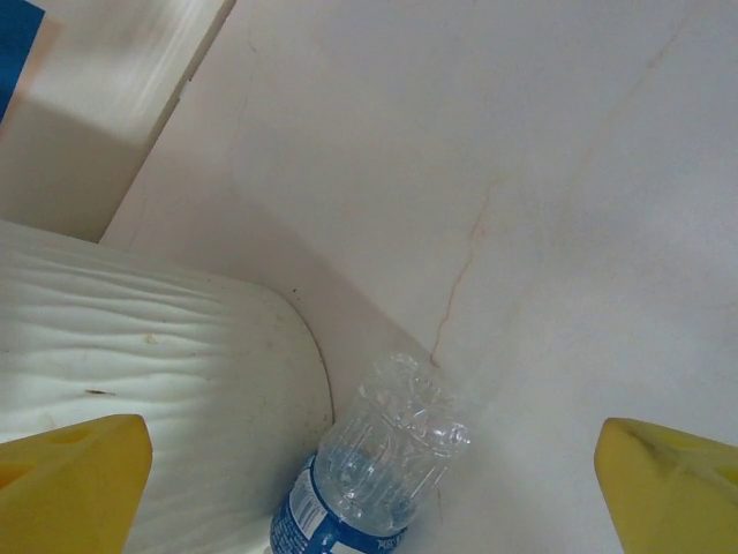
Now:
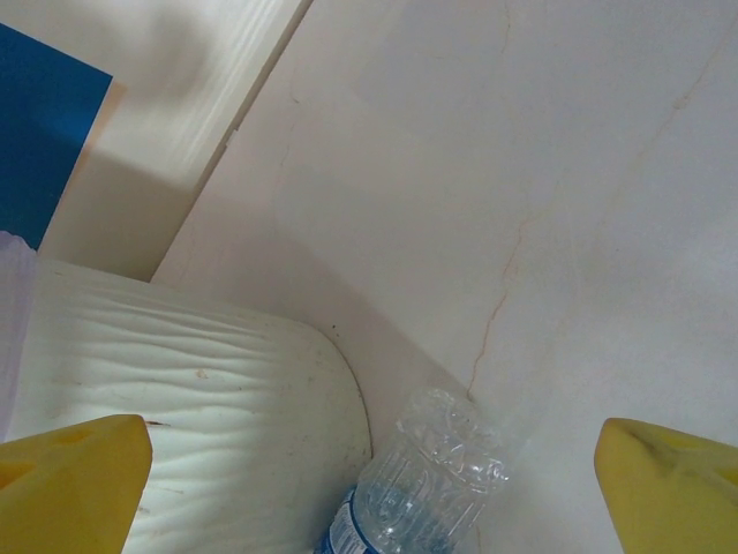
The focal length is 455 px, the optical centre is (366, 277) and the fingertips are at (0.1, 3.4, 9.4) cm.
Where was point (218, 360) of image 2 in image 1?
[169, 325]
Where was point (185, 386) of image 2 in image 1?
[131, 352]
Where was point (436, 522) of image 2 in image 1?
[398, 486]
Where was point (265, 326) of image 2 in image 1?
[222, 289]
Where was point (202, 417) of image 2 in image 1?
[150, 385]
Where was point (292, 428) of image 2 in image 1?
[249, 395]
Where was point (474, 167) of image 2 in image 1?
[442, 127]
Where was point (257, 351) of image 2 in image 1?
[212, 315]
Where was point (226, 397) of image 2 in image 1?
[178, 363]
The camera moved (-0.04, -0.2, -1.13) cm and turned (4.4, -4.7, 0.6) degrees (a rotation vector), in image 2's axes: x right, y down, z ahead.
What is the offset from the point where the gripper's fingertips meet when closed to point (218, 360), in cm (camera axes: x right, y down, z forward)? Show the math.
Match in image 1: (169, 325)
Lens distortion: small
Corrected for the turn = (169, 325) rotated by (-4.4, 4.7, -0.6) degrees = (211, 360)
Shift in x = 211 - 218 = -7 px, too small to triangulate
Depth by eye: about 24.5 cm
Right of the camera = (x - centre x) * depth / focal length = (218 - 366) * 24.5 / 455 = -8.0 cm
Down from the camera = (y - centre y) * depth / focal length = (360 - 277) * 24.5 / 455 = 4.5 cm
From the fingertips = (right, down, depth) - fingertips = (-8.0, 4.5, 24.5) - (0.1, 3.4, 9.4) = (-8.1, 1.1, 15.1) cm
Between the fingers? no
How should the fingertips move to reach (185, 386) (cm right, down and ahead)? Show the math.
Match in image 1: (131, 352)
Lens distortion: small
Corrected for the turn = (131, 352) rotated by (-4.4, 4.7, -0.6) degrees = (174, 387)
Shift in x = 174 - 185 = -11 px
Pixels from centre = 174 - 366 = -192 px
Depth = (focal length * move right - pixels from centre * move ahead) / shift = (455 * (-0.04) - (-192) * (-1.13)) / (-11) = (-18.2 - 216.96) / (-11) = -235.16 / (-11) = 21.4 cm
Right of the camera = (x - centre x) * depth / focal length = (185 - 366) * 21.4 / 455 = -8.5 cm
Down from the camera = (y - centre y) * depth / focal length = (386 - 277) * 21.4 / 455 = 5.1 cm
From the fingertips = (right, down, depth) - fingertips = (-8.5, 5.1, 21.4) - (0.1, 3.4, 9.4) = (-8.6, 1.7, 12.0) cm
Between the fingers? no
